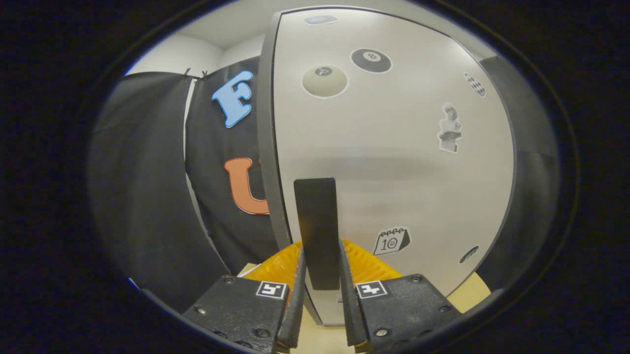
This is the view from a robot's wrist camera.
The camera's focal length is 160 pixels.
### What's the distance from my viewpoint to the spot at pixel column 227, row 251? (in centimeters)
74.2

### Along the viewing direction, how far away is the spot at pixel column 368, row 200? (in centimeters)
15.7

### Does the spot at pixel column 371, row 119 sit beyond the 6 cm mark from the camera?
Yes

